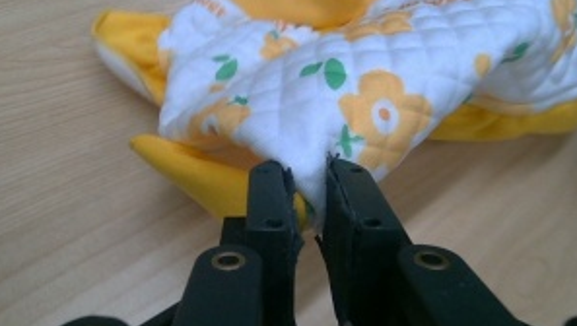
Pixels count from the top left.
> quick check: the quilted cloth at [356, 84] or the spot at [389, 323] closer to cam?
the spot at [389, 323]
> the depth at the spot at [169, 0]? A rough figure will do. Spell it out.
twenty-five centimetres
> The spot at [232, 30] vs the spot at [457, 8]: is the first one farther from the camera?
yes
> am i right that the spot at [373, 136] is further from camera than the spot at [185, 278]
no
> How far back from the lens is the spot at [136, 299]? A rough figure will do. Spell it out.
sixteen centimetres
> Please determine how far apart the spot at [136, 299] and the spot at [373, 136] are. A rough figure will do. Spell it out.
eleven centimetres
